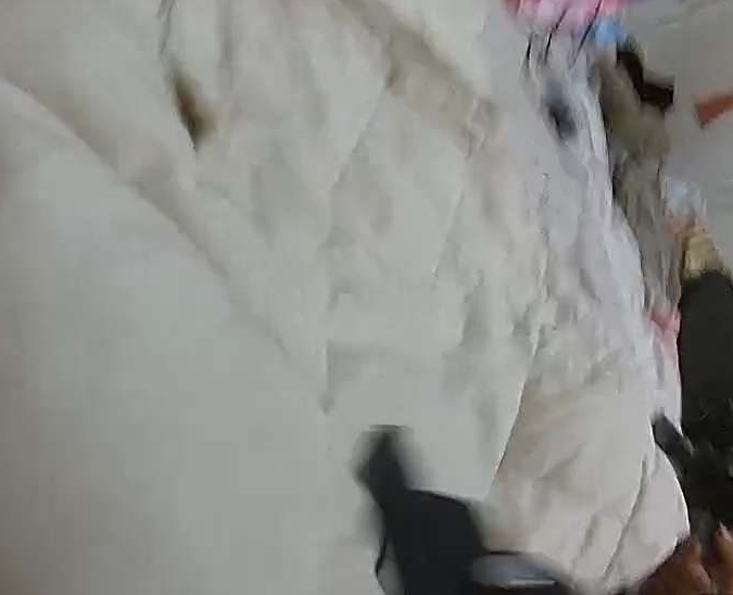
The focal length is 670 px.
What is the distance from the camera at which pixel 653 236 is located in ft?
4.384

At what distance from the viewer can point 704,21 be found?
5.917ft

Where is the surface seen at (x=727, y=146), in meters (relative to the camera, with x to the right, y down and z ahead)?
(1.105, -0.440, 1.770)

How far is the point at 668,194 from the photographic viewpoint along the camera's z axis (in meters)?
1.643

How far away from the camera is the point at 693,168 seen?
1.813 metres

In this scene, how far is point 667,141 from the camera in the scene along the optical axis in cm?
137.4

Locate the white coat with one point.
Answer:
[223, 165]

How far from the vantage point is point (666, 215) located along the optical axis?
1467 mm

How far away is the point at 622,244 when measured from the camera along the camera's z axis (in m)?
1.146

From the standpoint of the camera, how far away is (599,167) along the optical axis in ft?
3.847
